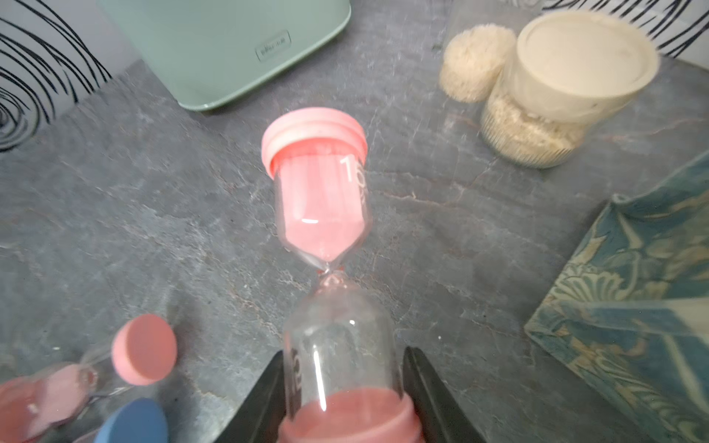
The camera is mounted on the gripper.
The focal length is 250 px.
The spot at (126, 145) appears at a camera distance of 0.28 metres.
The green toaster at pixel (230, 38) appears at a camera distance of 0.23 metres.
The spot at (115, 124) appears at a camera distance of 0.30 metres.
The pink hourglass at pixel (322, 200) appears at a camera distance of 0.09 metres.
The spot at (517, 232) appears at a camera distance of 0.19 metres.
